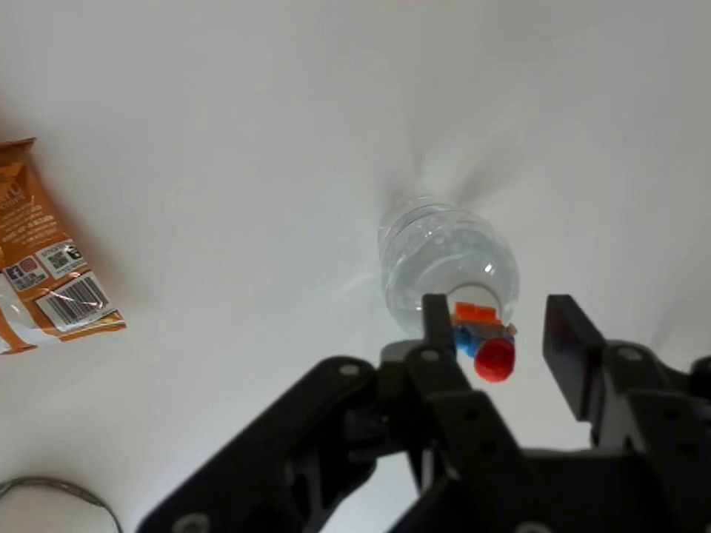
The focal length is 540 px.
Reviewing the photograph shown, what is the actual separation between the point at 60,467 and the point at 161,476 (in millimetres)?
77

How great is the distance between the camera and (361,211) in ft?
1.278

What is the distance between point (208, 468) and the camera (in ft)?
0.301

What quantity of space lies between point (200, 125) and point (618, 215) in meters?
0.302

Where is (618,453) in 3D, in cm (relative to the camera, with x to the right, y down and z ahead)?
(4.8, 3.4, 9.5)

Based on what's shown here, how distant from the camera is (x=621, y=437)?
10.0 cm

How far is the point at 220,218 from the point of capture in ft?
1.294

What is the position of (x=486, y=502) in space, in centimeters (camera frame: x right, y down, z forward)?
(1.8, 3.2, 7.3)

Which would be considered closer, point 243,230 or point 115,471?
point 243,230

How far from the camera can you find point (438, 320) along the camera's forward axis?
0.146 metres

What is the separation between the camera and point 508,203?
38.4 centimetres

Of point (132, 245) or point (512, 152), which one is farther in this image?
point (132, 245)

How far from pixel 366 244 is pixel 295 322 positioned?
8.0 centimetres

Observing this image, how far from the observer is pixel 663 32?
355 millimetres

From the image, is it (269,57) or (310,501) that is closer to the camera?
(310,501)

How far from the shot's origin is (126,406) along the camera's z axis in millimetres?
429

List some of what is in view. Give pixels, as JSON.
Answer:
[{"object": "water bottle", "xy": [435, 255]}, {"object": "orange toy", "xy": [486, 336]}]

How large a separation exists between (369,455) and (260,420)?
1.14 inches
